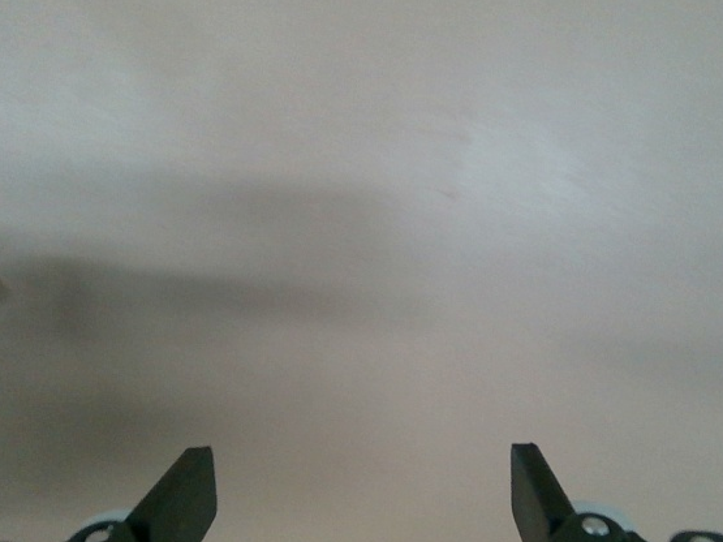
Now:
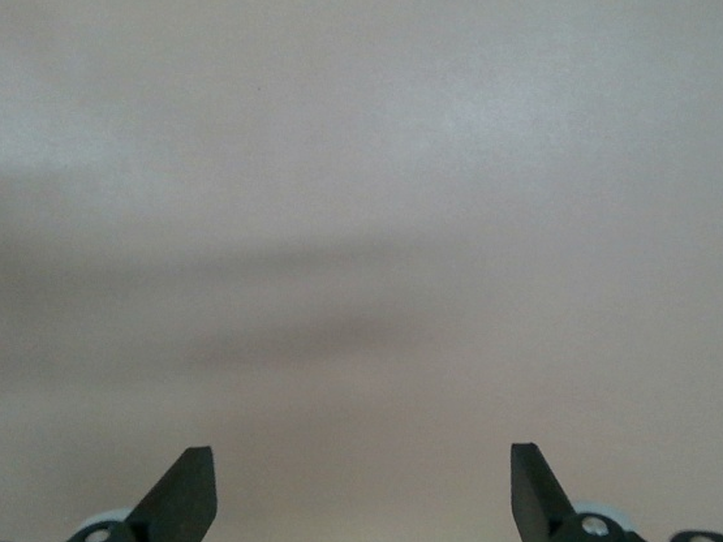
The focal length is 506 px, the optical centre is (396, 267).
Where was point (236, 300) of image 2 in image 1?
[341, 447]
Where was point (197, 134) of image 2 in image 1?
[350, 237]
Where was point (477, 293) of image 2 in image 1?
[636, 496]
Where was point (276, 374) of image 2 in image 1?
out of view
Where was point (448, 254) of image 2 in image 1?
[617, 446]
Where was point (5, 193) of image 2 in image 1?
[67, 249]
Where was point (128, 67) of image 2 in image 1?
[283, 130]
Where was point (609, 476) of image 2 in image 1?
out of view
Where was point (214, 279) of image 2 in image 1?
[319, 416]
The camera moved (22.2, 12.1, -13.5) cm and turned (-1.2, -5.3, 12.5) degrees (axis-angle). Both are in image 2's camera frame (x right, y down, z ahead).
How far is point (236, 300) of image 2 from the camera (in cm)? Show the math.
In image 1: (341, 447)
Lens distortion: small
Corrected for the turn = (341, 447) rotated by (1.2, 5.3, -12.5) degrees = (427, 437)
Parallax in x = 427 − 236 = 191 px
Pixels from centre = 427 − 396 = 31 px
Depth = (focal length × move right − pixels from centre × move ahead) / parallax = (506 × 22.2 − 31 × (-13.5)) / 191 = (11233.2 − (-418.5)) / 191 = 11651.7 / 191 = 61.0 cm
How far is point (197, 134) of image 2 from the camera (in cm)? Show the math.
In image 1: (350, 237)
Lens distortion: small
Corrected for the turn = (350, 237) rotated by (1.2, 5.3, -12.5) degrees = (390, 232)
Parallax in x = 390 − 197 = 193 px
Pixels from centre = 390 − 396 = -6 px
Depth = (focal length × move right − pixels from centre × move ahead) / parallax = (506 × 22.2 − (-6) × (-13.5)) / 193 = (11233.2 − 81) / 193 = 11152.2 / 193 = 57.8 cm
